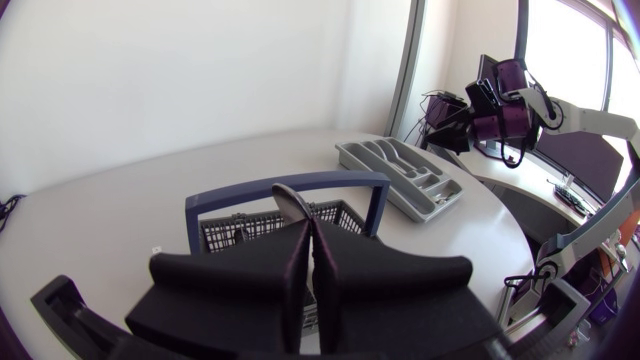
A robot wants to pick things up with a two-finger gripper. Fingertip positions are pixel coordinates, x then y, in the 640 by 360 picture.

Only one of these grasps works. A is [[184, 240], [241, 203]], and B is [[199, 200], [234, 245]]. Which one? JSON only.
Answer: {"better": "B", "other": "slips"}

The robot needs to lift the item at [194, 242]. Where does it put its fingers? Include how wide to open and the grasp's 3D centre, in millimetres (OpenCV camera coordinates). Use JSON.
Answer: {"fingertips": [[180, 229], [273, 205]], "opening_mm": 90, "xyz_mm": [-72, 49, 187]}

